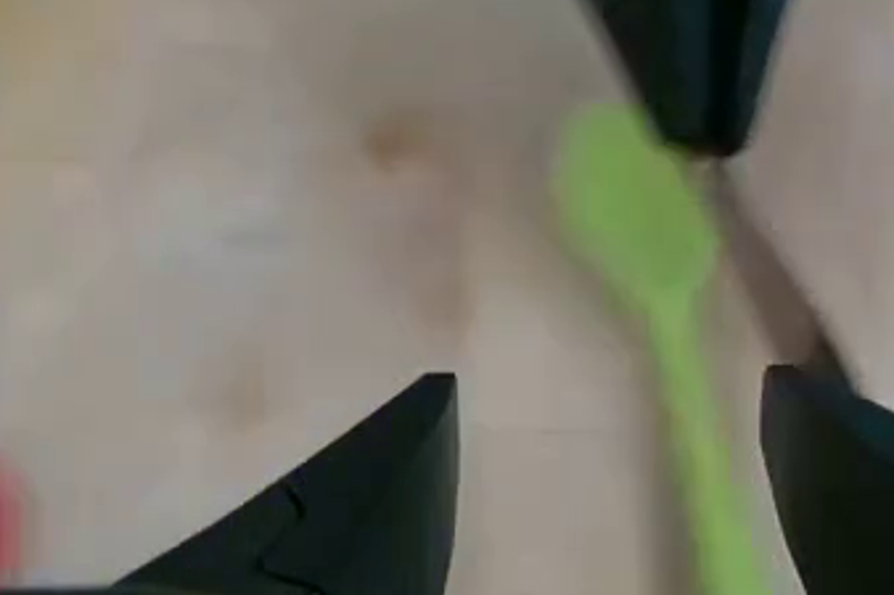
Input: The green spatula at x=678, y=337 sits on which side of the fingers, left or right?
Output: Right.
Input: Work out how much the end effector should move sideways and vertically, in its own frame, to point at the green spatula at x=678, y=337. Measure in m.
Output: Right by 0.029 m / down by 0.040 m.
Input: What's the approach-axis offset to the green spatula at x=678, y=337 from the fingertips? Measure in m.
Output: 0.101 m.
